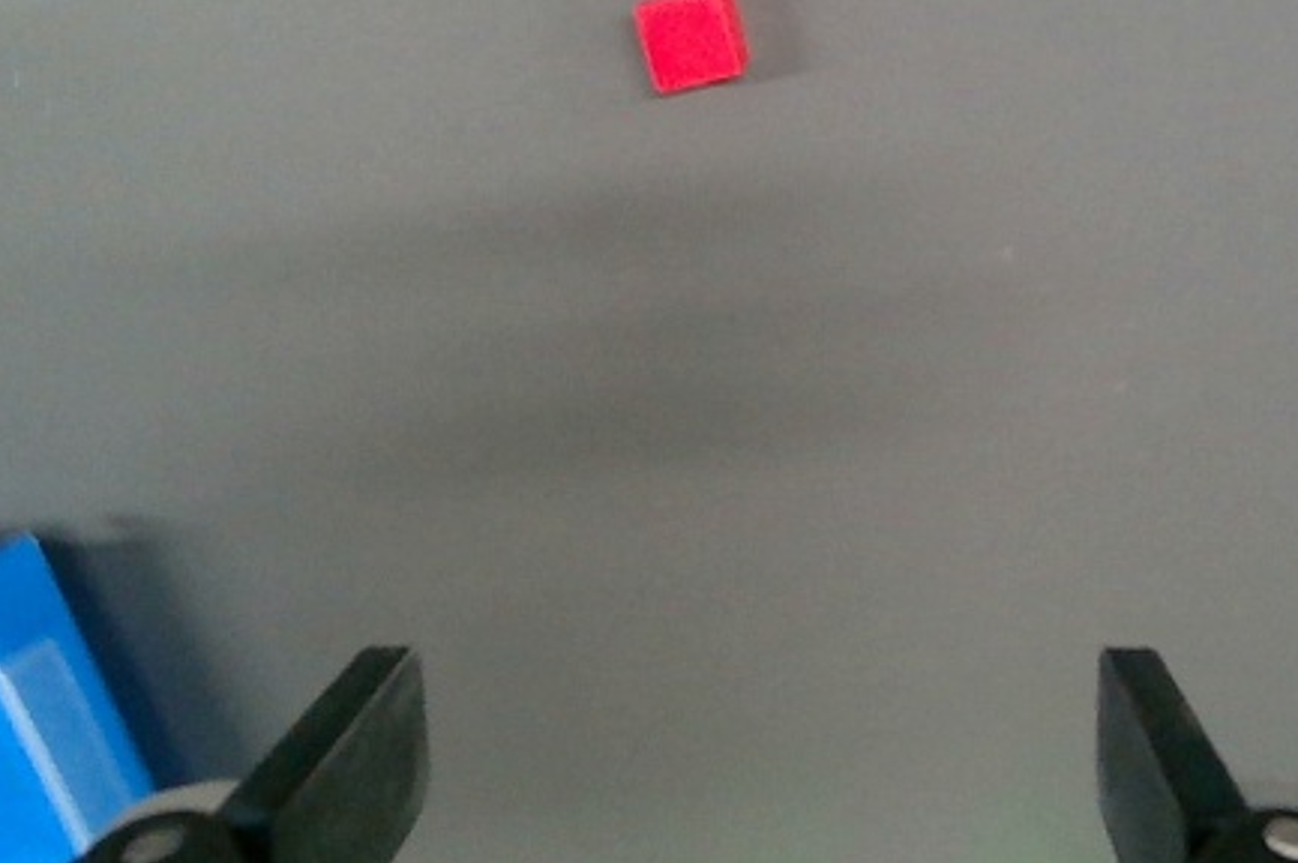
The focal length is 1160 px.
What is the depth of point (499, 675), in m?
0.625
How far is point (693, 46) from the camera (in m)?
0.464
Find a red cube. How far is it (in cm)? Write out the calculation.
Position in the image: (690, 25)
Opposite edges: (642, 49), (741, 25)
Span in pixels = √((741 − 642)² + (49 − 25)²) = 102 px
Actual span ≈ 4.1 cm
Distance from the camera = focal length × actual span ÷ span in pixels = 1160 × 4.1 ÷ 102 = 46.6 cm
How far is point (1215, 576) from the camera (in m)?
0.578
